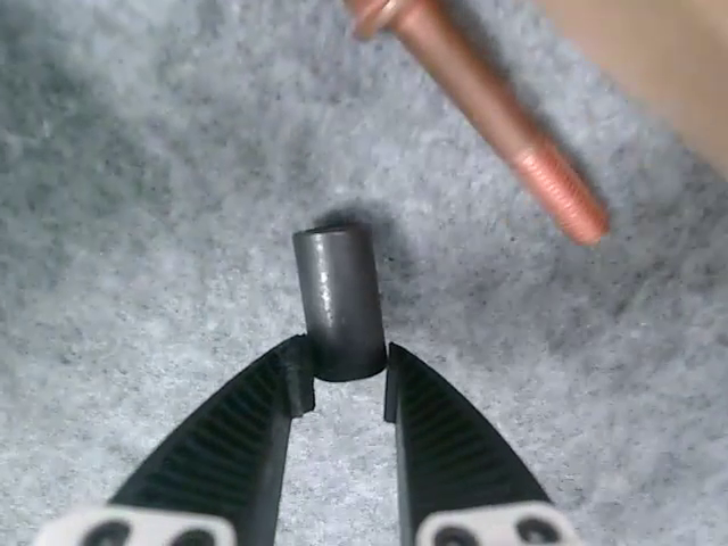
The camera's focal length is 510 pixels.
Q: How far from the camera would you say the dark sleeve @ <338, 302> is?
A: Estimated at 11 cm.
Q: Tell me: the spot at pixel <480, 181> or the spot at pixel <549, 479>, which is nearer the camera?
A: The spot at pixel <480, 181> is closer.
Q: how far away is the spot at pixel <670, 114> from the camera in this shot
A: 11 cm, roughly.
